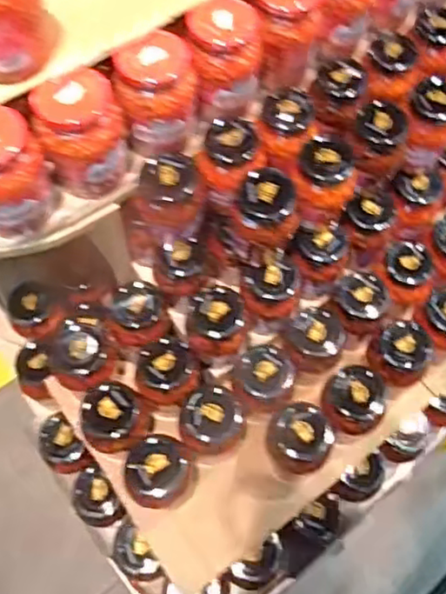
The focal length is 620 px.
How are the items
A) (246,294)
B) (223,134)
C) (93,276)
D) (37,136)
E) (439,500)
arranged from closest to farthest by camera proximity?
(37,136)
(223,134)
(246,294)
(93,276)
(439,500)

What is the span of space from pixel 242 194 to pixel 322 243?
13.7 cm

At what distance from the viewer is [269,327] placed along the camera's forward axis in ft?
2.40

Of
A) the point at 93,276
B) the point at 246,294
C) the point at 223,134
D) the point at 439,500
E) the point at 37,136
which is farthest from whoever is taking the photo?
the point at 439,500

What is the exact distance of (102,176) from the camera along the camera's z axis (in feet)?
1.97

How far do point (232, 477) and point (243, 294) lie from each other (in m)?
0.21

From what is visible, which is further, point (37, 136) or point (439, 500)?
point (439, 500)

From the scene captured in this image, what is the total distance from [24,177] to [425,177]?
45.5 cm

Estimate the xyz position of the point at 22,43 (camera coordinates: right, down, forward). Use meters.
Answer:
(-0.173, -0.219, 0.517)

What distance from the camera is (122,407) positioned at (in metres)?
0.65

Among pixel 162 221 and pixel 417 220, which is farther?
pixel 417 220

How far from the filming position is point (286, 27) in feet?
2.05

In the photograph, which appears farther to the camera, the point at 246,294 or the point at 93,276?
the point at 93,276

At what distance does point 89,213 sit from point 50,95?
0.14 meters

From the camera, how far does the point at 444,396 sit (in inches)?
31.02

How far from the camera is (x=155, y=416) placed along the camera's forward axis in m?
0.75

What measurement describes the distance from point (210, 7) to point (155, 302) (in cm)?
31.8

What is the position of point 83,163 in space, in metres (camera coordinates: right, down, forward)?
(-0.130, -0.124, 0.570)

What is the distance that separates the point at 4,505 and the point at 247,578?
1.01 m

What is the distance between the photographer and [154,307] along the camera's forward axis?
2.298 ft

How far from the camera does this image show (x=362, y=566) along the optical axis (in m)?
1.43

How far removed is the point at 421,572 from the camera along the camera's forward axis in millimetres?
1446

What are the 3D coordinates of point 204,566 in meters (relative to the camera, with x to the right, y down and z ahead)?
(-0.019, 0.284, 0.690)
